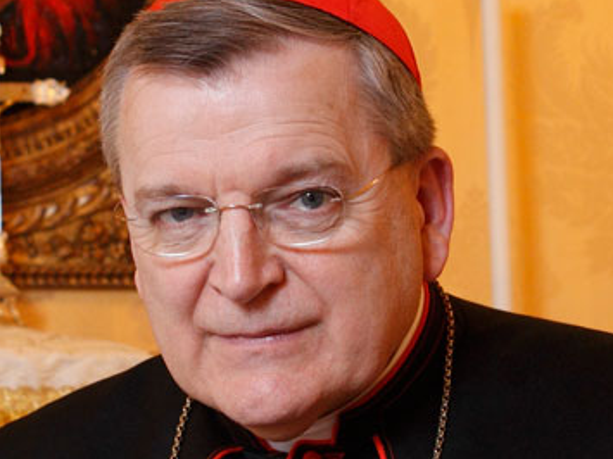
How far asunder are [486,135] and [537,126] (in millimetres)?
268

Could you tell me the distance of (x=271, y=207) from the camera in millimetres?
1786

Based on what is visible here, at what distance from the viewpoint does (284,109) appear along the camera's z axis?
1773mm

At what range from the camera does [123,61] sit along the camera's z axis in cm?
190

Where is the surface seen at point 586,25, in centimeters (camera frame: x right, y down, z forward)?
(66, -48, 377)

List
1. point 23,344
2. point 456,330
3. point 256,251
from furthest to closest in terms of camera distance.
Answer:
1. point 23,344
2. point 456,330
3. point 256,251

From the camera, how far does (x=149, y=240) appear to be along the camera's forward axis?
184 centimetres

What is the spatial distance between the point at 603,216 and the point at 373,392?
6.27 ft

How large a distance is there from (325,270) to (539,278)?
2008 mm

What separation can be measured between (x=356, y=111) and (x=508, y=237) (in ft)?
5.16

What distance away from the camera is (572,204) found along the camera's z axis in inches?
147

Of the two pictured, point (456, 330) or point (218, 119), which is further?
point (456, 330)

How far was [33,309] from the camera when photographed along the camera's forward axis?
337 cm

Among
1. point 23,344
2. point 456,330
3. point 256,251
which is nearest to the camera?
point 256,251

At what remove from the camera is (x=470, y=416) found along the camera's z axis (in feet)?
6.60

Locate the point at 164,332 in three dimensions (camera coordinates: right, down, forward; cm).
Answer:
(-17, 12, 185)

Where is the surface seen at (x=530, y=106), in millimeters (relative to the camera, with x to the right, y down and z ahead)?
(528, -292, 3749)

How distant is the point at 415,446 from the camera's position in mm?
1980

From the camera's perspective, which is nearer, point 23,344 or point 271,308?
point 271,308

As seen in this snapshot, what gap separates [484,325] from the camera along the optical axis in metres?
2.15

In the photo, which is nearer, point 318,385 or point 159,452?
point 318,385

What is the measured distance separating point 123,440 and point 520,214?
1.73m

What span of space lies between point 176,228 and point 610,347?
0.61 metres
